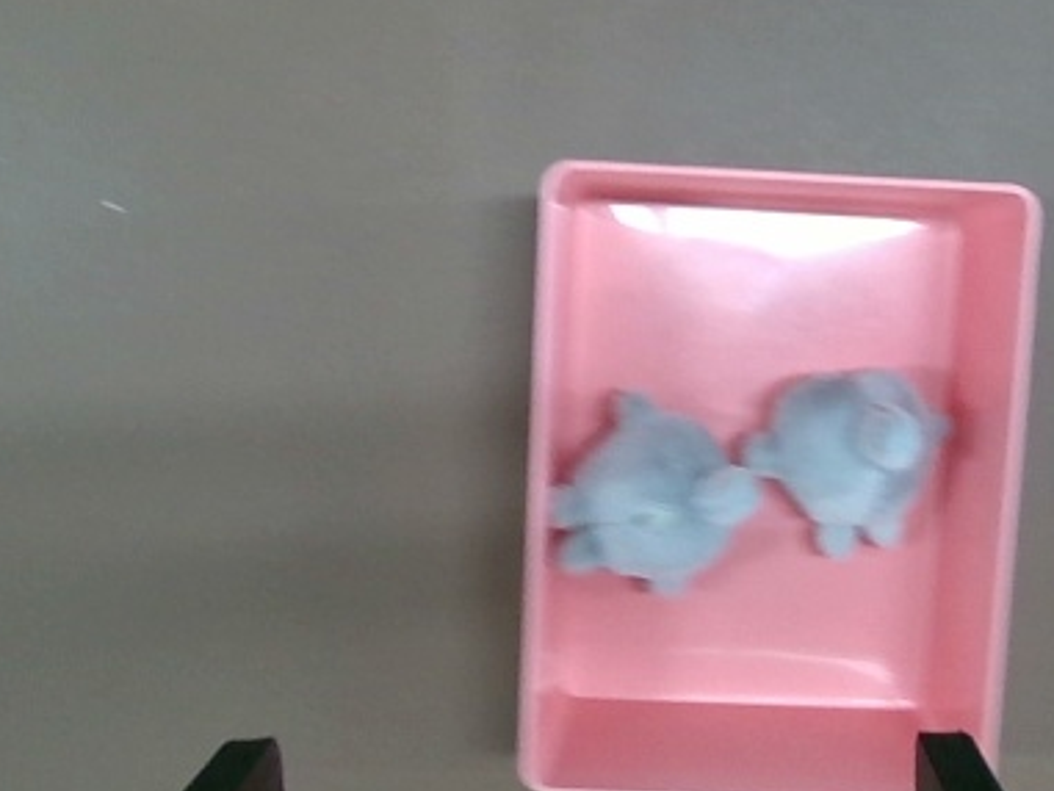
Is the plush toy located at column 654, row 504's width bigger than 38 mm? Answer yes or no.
yes
